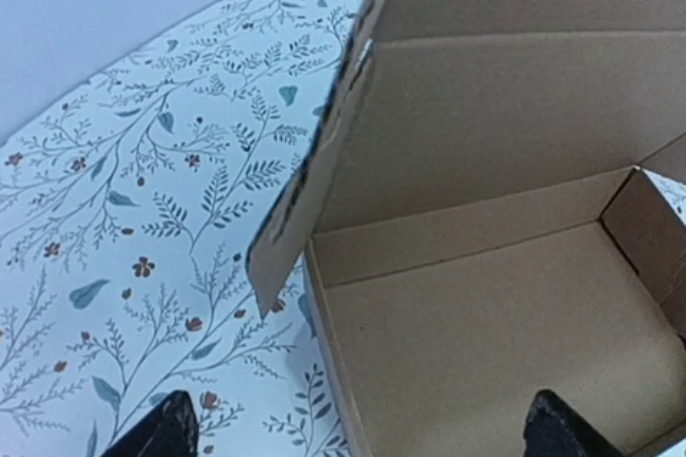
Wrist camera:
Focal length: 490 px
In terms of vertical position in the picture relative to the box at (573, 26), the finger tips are further down.
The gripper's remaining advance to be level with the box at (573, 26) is 6.1 centimeters.
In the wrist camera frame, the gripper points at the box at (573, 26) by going up.
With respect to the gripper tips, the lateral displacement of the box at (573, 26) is 5.6 centimeters to the right.
